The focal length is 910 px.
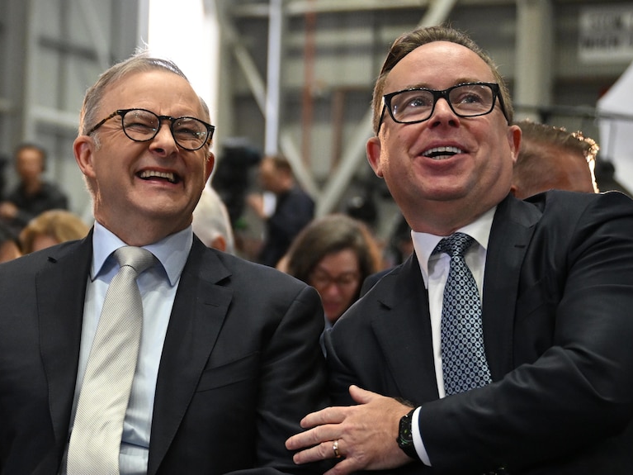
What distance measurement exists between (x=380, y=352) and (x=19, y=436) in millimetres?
706

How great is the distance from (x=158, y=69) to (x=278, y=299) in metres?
0.54

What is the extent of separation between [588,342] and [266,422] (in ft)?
2.08

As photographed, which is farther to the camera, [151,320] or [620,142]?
[620,142]

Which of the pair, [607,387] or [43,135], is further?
[43,135]

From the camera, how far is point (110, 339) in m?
1.73

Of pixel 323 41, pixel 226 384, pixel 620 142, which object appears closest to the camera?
pixel 226 384

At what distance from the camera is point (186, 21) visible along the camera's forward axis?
1027 cm

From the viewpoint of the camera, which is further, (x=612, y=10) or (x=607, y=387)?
(x=612, y=10)

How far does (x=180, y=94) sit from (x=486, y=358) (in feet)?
2.67

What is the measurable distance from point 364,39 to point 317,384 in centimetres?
919

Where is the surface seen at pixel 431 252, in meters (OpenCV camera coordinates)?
(0.23, 0.03, 1.81)

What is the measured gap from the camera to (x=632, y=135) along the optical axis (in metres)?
6.08

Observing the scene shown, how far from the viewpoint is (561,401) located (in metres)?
1.46

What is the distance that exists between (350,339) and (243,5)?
394 inches

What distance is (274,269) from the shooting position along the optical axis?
6.21 feet

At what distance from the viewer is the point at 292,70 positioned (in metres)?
11.0

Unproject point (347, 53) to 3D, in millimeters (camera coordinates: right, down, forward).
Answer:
(361, -2176, 10716)

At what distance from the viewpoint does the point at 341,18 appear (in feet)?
35.3

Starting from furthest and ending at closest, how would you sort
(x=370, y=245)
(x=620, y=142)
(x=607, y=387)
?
(x=620, y=142) > (x=370, y=245) > (x=607, y=387)

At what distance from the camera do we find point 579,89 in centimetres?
959

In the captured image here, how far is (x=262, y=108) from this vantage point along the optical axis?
11.1 meters

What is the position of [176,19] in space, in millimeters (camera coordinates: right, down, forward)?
(-1545, -2399, 9997)
